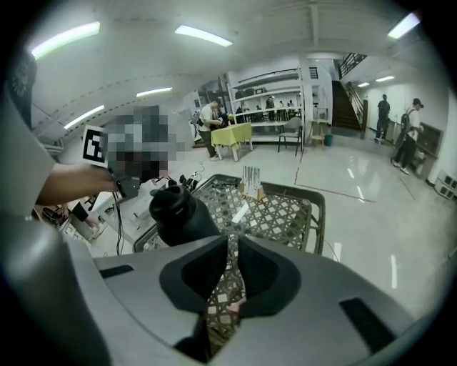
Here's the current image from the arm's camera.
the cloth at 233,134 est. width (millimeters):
358
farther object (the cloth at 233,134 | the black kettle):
cloth
